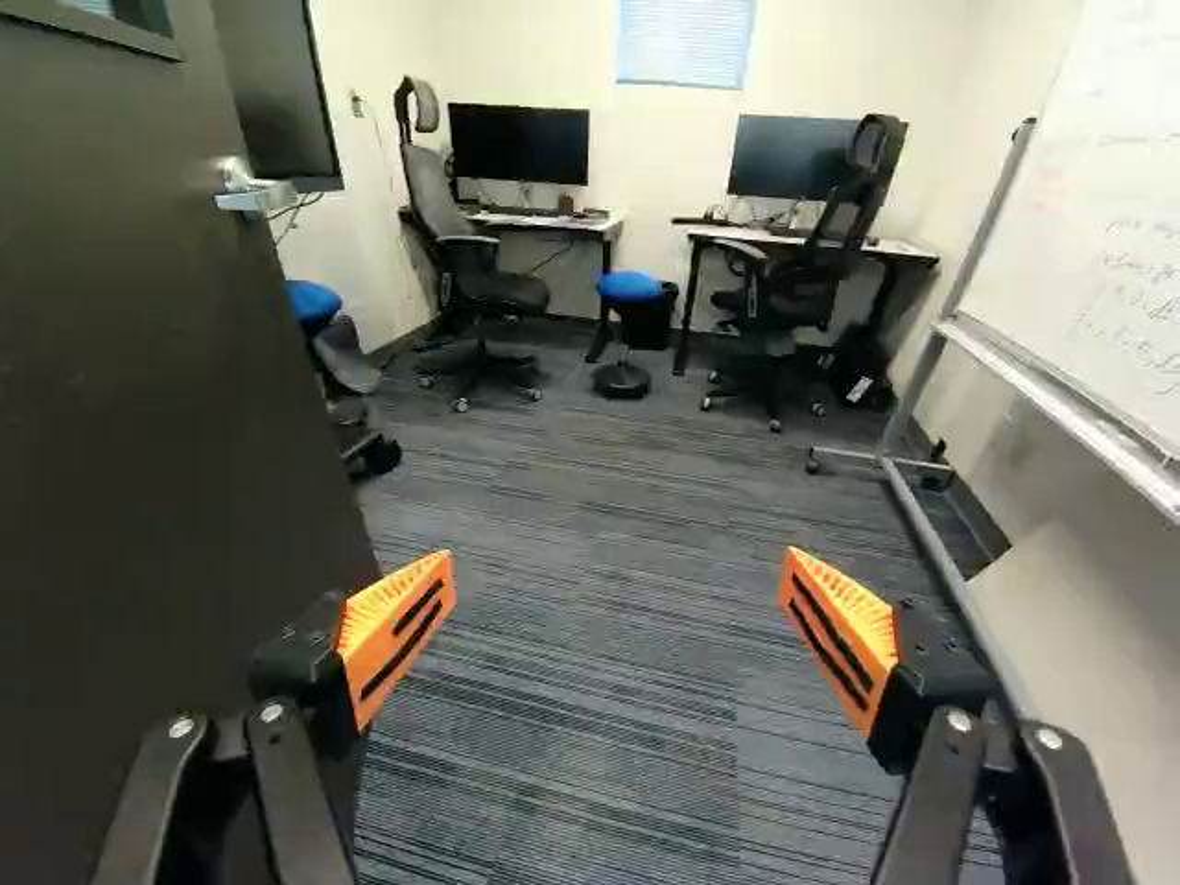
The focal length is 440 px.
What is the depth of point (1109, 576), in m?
0.941
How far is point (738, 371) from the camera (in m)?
2.626
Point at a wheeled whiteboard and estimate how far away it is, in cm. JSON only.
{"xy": [1088, 222], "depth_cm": 96.7}
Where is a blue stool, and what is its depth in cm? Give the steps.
Pixel: (627, 292)
Endpoints: (630, 396), (635, 271)
Size in the image = sqrt((635 - 630)^2 + (396 - 271)^2) = 125 px
True size ≈ 60.9 cm
Distance = focal length * true size / size in the image = 440 * 60.9 / 125 = 214.4 cm
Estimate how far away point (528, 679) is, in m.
1.087
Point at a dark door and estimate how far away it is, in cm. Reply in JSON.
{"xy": [148, 423], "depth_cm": 44.3}
